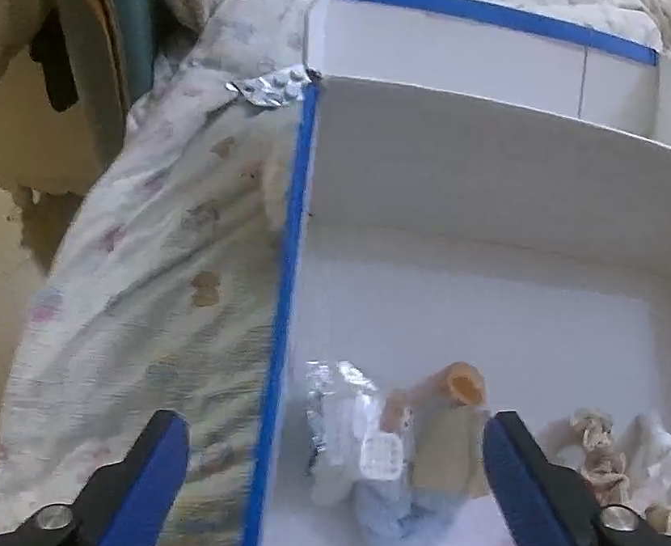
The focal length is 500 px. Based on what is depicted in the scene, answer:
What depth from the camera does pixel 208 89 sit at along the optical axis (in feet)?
1.475

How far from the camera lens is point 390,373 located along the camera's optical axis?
288 millimetres

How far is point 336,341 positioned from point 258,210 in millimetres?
134

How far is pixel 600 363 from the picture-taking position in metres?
0.298

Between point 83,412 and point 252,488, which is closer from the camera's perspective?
point 252,488

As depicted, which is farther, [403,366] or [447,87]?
[447,87]

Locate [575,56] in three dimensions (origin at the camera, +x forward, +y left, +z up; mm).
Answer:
(407, -230, 209)

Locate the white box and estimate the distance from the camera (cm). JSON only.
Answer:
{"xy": [550, 185], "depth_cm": 26.5}

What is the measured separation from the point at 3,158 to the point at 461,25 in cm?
89.0

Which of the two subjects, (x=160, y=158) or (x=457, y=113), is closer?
(x=457, y=113)

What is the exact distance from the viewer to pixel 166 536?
23.1 cm

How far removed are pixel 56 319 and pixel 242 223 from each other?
154mm

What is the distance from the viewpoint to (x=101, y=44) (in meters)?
0.420

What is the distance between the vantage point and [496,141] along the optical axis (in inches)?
9.54

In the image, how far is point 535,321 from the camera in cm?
30.8

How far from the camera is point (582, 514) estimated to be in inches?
2.85

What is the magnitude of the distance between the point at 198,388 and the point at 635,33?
0.915 meters

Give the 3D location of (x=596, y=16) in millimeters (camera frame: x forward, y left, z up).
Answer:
(697, -452, 448)
